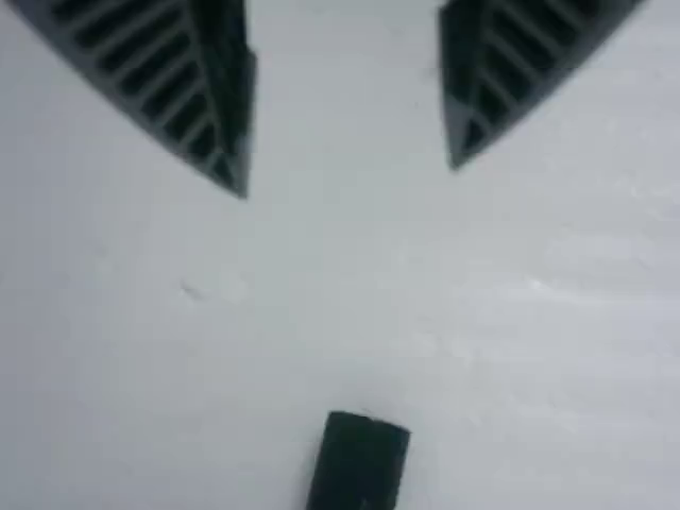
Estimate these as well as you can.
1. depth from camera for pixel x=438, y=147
Looks like 0.219 m.
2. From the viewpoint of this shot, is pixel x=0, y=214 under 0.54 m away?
yes
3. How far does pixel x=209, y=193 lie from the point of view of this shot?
The camera is 0.231 m from pixel x=209, y=193.
